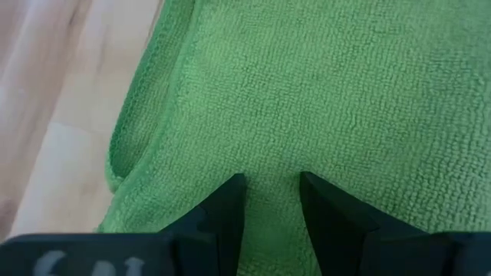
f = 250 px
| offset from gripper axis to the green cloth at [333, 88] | 3.4 centimeters right, 3.7 centimeters up |
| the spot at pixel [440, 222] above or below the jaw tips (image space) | below |
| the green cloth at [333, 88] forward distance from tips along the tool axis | 3.2 centimeters |
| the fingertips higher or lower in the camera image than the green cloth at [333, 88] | lower |
